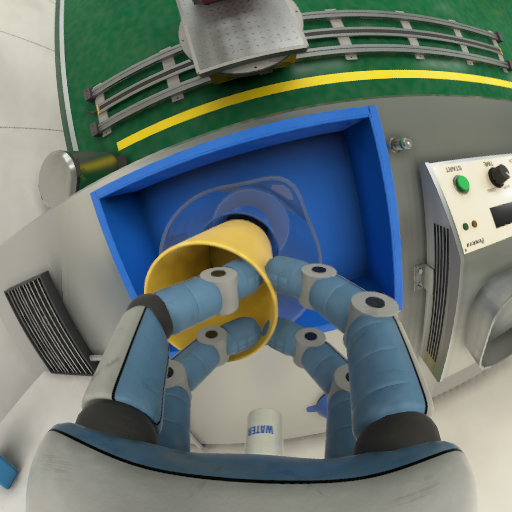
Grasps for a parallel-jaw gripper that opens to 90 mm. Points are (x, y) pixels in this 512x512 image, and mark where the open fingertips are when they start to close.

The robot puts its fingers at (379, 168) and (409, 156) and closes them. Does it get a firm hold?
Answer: No

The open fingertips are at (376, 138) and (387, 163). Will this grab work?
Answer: No

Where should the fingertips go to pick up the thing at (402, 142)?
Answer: [[379, 136], [414, 152]]

